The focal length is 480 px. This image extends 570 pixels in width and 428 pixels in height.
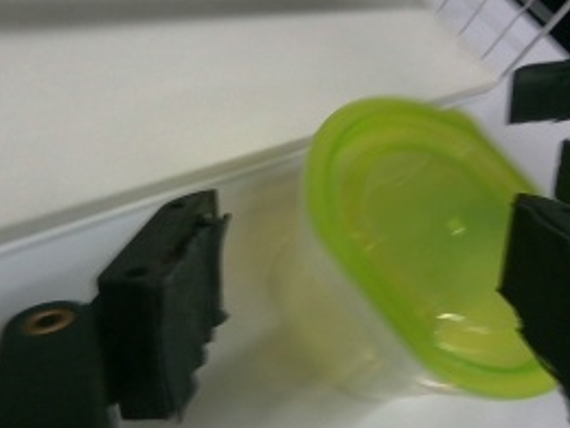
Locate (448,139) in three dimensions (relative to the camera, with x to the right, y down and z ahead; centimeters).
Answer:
(6.1, -2.8, 17.3)

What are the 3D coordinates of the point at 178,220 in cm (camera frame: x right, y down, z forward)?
(-2.0, 0.1, 9.3)

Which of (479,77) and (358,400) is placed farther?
(479,77)

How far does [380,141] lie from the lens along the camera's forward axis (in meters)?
0.16

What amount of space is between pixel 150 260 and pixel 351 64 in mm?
212

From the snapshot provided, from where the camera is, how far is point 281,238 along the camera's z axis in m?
0.19

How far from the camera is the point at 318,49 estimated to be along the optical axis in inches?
10.12

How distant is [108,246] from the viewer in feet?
0.54

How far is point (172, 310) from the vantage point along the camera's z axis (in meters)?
0.08

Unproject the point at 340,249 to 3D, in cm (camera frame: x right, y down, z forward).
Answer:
(1.4, 0.9, 11.9)

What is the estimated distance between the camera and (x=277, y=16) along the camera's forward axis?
25.8 centimetres

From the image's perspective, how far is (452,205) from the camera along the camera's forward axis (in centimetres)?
15.8

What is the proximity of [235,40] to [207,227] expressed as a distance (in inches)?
6.36

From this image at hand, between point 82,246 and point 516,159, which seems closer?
point 82,246

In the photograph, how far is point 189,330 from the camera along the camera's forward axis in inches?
3.39

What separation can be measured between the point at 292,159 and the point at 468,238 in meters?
0.10

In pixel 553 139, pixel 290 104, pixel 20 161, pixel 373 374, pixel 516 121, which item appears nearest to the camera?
pixel 20 161

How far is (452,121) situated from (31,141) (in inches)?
5.74

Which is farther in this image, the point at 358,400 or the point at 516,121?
the point at 516,121

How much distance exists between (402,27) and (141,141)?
21.5cm

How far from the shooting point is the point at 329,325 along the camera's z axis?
179 mm

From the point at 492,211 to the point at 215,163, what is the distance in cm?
10.3

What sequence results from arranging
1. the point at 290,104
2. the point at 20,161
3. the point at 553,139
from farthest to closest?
the point at 553,139, the point at 290,104, the point at 20,161
